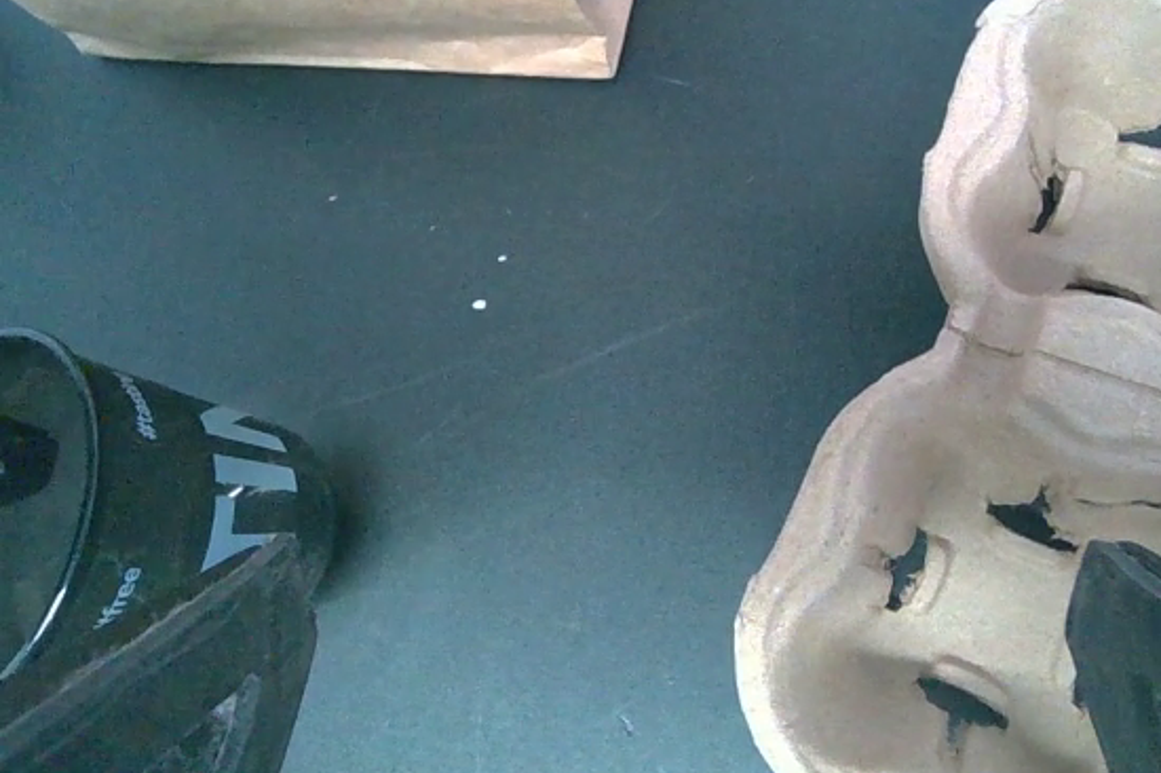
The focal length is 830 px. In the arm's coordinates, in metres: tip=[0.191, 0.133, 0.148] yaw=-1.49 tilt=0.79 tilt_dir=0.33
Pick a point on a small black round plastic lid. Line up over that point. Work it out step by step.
Small black round plastic lid: at (49, 455)
Spot straight below the gripper: (793, 576)
Gap right in the picture ≈ -0.152 m
Gap up in the picture ≈ 0.025 m
Picture right, in the arm's axes = (cos(yaw), sin(yaw)) = (cos(-1.49), sin(-1.49)) = (0.081, -0.997)
Picture up, in the arm's axes = (-sin(yaw), cos(yaw)) = (0.997, 0.081)
Move = gap right * picture right + gap up * picture up = -0.152 * (0.081, -0.997) + 0.025 * (0.997, 0.081) = (0.013, 0.154) m
New position = tip + move = (0.191, 0.133) + (0.013, 0.154) = (0.204, 0.287) m
Distance to move = sqrt(0.013^2 + 0.154^2) = 0.155 m
Already lined up (within 0.02 m)? 0.155 >= 0.02, so no
